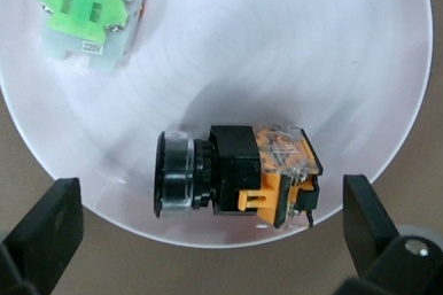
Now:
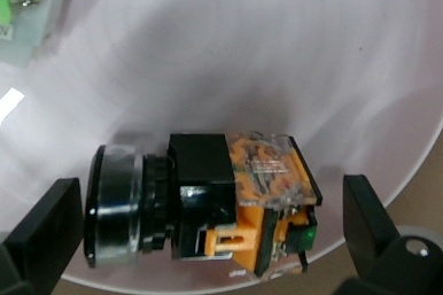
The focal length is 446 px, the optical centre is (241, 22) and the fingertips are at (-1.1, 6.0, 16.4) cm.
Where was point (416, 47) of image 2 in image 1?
[395, 62]
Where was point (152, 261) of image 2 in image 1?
[200, 215]
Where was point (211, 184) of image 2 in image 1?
[243, 159]
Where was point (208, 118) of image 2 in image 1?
[239, 114]
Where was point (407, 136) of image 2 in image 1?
[390, 128]
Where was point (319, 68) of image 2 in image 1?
[323, 77]
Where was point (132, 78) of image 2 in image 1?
[183, 84]
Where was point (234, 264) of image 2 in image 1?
[259, 219]
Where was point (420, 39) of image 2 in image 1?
[398, 56]
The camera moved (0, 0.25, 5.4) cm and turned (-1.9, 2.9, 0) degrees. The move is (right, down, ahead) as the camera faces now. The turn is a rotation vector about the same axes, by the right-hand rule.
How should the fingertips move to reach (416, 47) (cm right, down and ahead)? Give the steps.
In image 1: (395, 62)
Lens distortion: small
With the camera's turn undone = (395, 62) rotated by (1.9, -2.9, 0) degrees = (370, 47)
Parallax in x = 370 − 416 = -46 px
Pixels from centre = 370 − 241 = 129 px
Depth = (focal length × move right − pixels from centre × move ahead) / parallax = (446 × 0 − 129 × 5.4) / (-46) = (0 − 696.6) / (-46) = -696.6 / (-46) = 15.1 cm
Right of the camera = (x − centre x) × depth / focal length = (416 − 241) × 15.1 / 446 = 5.9 cm
Down from the camera = (y − centre y) × depth / focal length = (47 − 22) × 15.1 / 446 = 0.8 cm
From the fingertips = (right, down, depth) − fingertips = (5.9, 0.8, 15.1) − (-1.1, 6.0, 16.4) = (7.0, -5.2, -1.3) cm
Between the fingers? no
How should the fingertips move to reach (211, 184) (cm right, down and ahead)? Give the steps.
In image 1: (243, 159)
Lens distortion: small
With the camera's turn undone = (243, 159) rotated by (1.9, -2.9, 0) degrees = (220, 143)
Parallax in y = 143 − 184 = -41 px
Pixels from centre = 143 − 22 = 121 px
Depth = (focal length × move down − pixels from centre × move ahead) / parallax = (446 × 0.25 − 121 × 5.4) / (-41) = (111.5 − 653.4) / (-41) = -541.9 / (-41) = 13.2 cm
Right of the camera = (x − centre x) × depth / focal length = (211 − 241) × 13.2 / 446 = -0.9 cm
Down from the camera = (y − centre y) × depth / focal length = (184 − 22) × 13.2 / 446 = 4.8 cm
From the fingertips = (right, down, depth) − fingertips = (-0.9, 4.8, 13.2) − (-1.1, 6.0, 16.4) = (0.2, -1.2, -3.2) cm
Between the fingers? maybe
